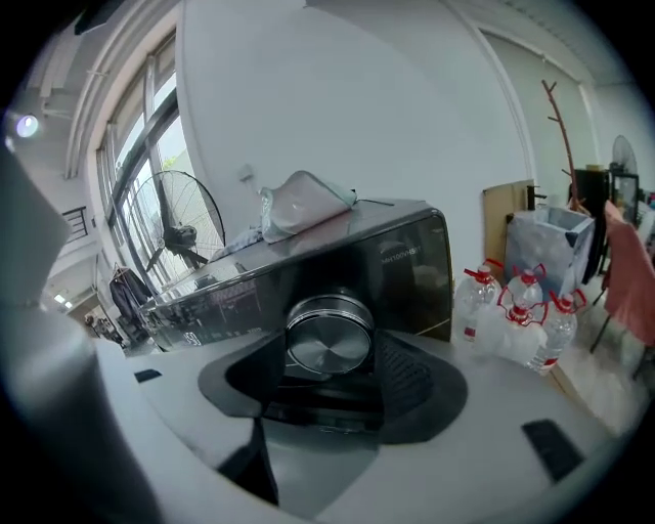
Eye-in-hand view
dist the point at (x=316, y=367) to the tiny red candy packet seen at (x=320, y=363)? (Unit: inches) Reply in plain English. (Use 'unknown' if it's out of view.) unknown
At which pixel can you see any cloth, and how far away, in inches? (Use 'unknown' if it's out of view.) (x=301, y=206), 8.5 inches
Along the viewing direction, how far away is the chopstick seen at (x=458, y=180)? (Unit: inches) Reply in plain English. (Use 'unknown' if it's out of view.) unknown
